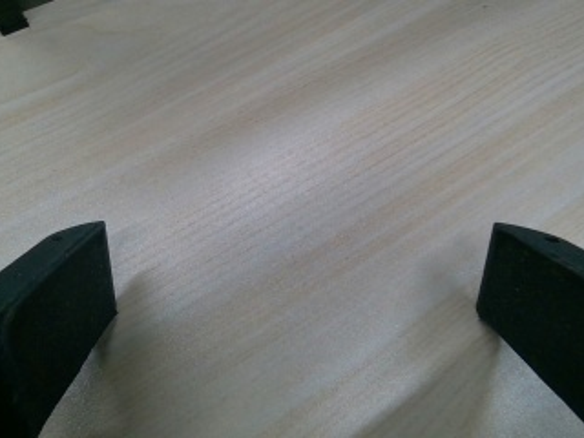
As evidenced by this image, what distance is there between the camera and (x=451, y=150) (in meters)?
0.153

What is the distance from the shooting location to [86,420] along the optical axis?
0.089 meters

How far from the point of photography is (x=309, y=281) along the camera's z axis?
0.410ft

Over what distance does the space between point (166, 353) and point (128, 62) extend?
0.122 m

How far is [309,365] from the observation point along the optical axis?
113 mm

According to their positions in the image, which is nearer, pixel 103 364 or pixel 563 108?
pixel 103 364

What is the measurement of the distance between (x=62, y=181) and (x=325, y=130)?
99 millimetres

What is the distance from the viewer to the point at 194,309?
118 millimetres

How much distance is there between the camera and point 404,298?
0.125 metres

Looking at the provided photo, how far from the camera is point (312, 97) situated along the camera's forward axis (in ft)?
0.527

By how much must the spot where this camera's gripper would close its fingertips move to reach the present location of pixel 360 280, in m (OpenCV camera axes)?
(0.021, 0.012, 0.013)

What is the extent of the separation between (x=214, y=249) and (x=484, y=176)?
0.328 feet

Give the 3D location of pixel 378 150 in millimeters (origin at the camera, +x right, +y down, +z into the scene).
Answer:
(32, -26, 151)

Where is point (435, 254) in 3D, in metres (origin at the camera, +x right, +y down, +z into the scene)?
(0.046, 0.012, 0.132)

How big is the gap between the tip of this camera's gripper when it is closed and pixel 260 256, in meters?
0.018

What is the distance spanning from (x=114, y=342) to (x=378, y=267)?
0.081 meters

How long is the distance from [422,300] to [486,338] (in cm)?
2.1

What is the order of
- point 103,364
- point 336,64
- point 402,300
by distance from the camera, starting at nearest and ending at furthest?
point 103,364, point 402,300, point 336,64

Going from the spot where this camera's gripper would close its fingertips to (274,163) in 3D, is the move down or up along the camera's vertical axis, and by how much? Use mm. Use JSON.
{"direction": "up", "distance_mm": 28}

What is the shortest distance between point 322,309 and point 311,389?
0.023 meters

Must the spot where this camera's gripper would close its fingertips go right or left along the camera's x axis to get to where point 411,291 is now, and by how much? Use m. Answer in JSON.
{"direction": "right", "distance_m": 0.037}

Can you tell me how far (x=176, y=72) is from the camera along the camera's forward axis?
0.162 meters

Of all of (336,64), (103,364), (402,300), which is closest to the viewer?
(103,364)

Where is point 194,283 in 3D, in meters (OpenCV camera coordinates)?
(-0.031, 0.020, 0.122)

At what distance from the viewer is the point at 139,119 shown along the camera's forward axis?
150 millimetres

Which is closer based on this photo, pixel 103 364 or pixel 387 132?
pixel 103 364
